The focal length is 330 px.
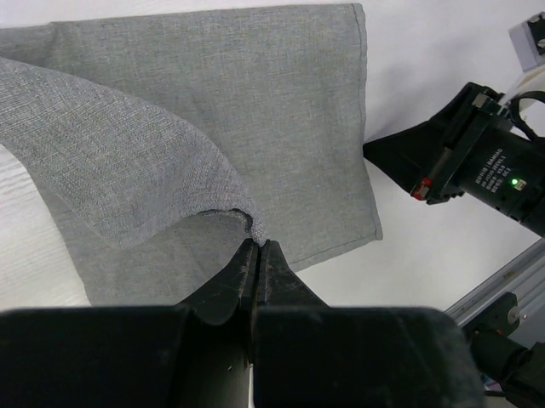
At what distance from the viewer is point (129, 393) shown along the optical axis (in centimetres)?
2.9

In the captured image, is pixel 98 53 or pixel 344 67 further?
pixel 344 67

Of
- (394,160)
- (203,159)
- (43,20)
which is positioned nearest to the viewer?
(203,159)

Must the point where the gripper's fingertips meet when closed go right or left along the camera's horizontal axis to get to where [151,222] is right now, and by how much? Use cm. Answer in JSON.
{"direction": "left", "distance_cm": 7.2}

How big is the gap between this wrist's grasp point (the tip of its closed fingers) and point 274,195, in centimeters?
17.4

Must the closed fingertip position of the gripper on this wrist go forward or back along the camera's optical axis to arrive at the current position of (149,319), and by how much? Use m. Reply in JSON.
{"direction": "back", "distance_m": 0.116}

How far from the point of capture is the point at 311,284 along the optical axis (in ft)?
1.186

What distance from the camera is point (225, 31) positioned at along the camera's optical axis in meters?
0.273

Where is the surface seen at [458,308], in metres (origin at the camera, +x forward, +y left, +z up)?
(0.479, -0.266, -0.144)

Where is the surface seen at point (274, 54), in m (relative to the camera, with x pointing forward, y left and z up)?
(0.294, 0.000, 0.137)

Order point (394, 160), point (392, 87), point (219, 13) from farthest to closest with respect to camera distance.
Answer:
point (392, 87)
point (394, 160)
point (219, 13)

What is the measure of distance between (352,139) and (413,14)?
148mm

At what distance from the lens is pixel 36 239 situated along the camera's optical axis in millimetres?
249

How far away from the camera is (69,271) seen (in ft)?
0.862

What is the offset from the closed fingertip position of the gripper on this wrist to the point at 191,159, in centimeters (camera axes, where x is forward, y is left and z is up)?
(3.8, 4.1, 4.4)

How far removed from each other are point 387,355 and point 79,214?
21.8 cm

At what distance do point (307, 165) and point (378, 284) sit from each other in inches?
7.08

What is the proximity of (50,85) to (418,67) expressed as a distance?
1.134ft

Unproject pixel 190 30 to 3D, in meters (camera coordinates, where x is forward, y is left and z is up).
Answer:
(0.262, 0.067, 0.142)

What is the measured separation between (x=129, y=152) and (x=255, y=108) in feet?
0.444

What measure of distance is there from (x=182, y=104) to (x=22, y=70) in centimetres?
11.3

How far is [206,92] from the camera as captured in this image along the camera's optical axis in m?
0.277

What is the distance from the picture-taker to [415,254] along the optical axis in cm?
42.0

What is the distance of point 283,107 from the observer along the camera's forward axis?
30.7 centimetres

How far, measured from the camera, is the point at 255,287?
9.3 cm

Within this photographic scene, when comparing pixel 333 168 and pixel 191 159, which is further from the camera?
pixel 333 168
